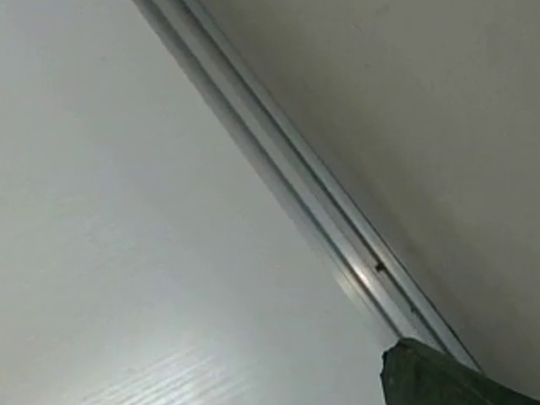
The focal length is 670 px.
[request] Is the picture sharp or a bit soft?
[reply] It is a bit soft, with little fine detail visible.
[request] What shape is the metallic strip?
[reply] It is long, straight and narrow, with grooves running along its length.
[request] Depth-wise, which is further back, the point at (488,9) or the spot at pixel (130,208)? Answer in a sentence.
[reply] As for the point at (488,9) and the spot at pixel (130,208), the farther away is the spot at pixel (130,208).
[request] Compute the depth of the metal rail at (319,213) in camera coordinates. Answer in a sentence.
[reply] The estimated depth of the metal rail at (319,213) from the camera is 455 millimetres.
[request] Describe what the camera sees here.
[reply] A grooved metallic strip runs diagonally between a pale, smooth surface on the left and a duller grey-beige surface on the right. There is a bright reflection near the bottom left, and part of a dark green object shows at the bottom right corner.
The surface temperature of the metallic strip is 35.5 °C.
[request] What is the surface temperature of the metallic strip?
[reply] The surface temperature of the metallic strip is 35.5 °C.
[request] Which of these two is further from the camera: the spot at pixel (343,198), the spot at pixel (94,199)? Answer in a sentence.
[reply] Looking at the spot at pixel (343,198) and the spot at pixel (94,199), the one further back is the spot at pixel (343,198).
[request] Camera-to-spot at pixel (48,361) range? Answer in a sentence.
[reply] As far as I can tell, the spot at pixel (48,361) is 356 millimetres from the camera.
